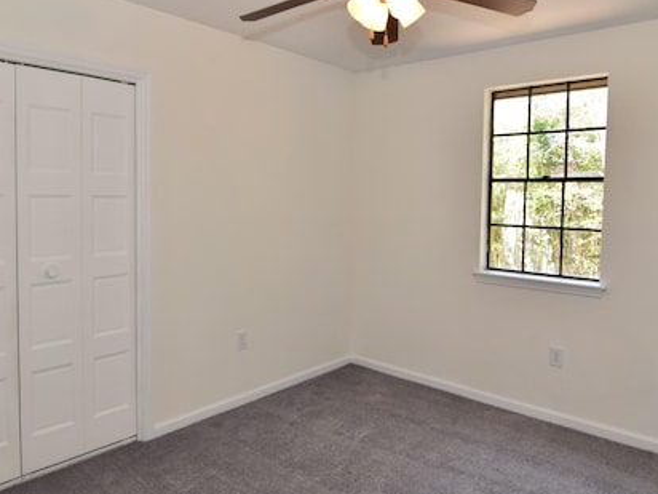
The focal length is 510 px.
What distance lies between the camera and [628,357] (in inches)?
120

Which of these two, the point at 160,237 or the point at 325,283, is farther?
the point at 325,283

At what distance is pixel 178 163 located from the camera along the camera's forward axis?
305 centimetres

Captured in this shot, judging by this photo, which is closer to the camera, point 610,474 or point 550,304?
point 610,474

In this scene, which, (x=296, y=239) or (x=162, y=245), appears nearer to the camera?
(x=162, y=245)

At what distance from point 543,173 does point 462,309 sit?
1.12 metres

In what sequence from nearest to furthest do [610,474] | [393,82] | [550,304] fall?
[610,474], [550,304], [393,82]

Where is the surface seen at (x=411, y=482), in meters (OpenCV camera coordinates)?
(0.42, 1.20, 2.66)

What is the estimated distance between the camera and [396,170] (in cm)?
402

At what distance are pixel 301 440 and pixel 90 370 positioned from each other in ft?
4.15

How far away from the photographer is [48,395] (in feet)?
8.77

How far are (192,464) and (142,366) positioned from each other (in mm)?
624

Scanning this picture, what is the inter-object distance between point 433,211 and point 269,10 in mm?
2289

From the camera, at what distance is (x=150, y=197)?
9.59 ft

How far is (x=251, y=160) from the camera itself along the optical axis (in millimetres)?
3464

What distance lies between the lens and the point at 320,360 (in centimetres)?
419

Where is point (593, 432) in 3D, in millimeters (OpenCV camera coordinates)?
(1633, 1137, 3185)

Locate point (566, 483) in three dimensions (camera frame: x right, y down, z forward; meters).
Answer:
(1.21, 1.20, 2.65)

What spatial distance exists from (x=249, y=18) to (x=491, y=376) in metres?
2.85

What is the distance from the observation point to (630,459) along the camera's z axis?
9.48 feet

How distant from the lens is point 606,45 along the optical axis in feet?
9.77

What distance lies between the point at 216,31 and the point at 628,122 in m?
2.57

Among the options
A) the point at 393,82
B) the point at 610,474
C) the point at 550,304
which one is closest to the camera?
the point at 610,474
